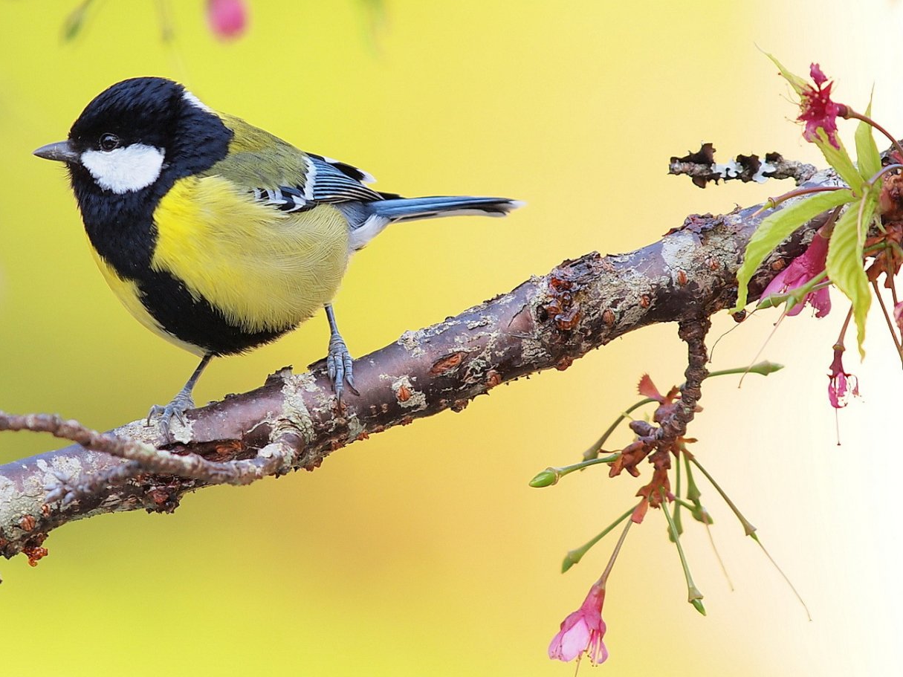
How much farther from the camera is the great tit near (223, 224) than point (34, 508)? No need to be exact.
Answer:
90 mm.
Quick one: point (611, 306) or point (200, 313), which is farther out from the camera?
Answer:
Point (200, 313).
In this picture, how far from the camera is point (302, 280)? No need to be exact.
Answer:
520 mm.
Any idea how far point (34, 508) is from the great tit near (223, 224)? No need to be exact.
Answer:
117 mm.
